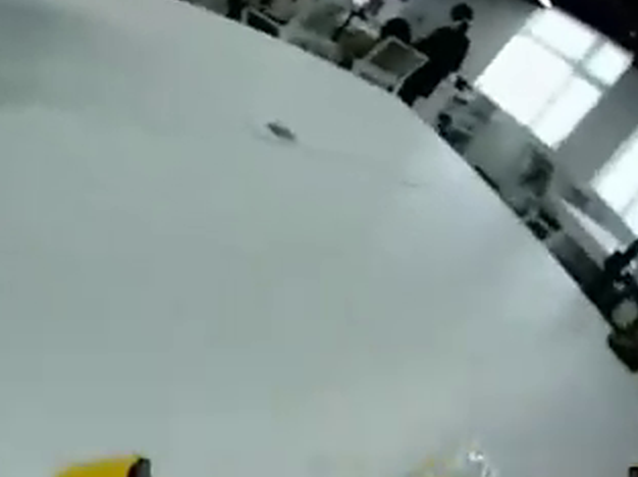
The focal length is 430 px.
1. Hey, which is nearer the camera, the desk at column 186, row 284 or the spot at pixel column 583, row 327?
The desk at column 186, row 284
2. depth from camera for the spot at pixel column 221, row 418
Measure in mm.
198 mm
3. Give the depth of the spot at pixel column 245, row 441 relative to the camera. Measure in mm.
195 mm
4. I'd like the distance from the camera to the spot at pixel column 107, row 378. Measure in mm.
179 mm
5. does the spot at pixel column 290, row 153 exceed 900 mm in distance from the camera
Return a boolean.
False
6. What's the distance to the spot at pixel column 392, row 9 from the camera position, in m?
3.443 m
